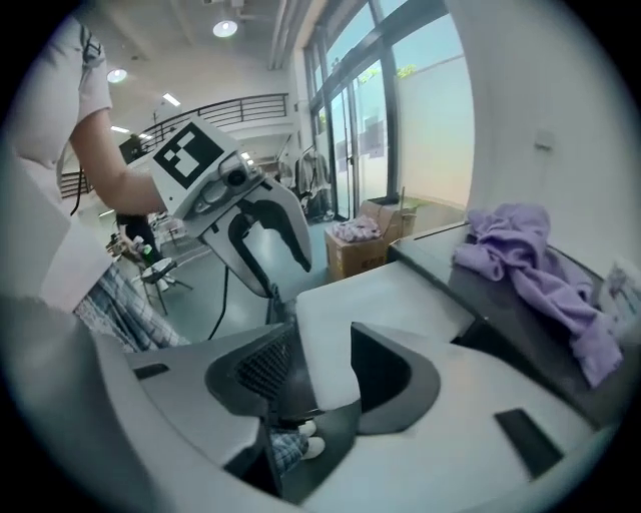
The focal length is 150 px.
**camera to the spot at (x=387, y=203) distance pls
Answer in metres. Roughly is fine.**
It's about 1.30 m away.

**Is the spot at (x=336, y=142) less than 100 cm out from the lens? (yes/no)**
No

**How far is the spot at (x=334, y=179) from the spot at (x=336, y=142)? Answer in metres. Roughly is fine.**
Around 0.73 m, point to point.

